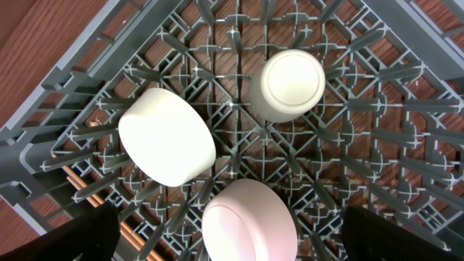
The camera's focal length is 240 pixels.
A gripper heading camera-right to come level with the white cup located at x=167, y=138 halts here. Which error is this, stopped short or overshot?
overshot
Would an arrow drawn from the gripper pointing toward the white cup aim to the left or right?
left
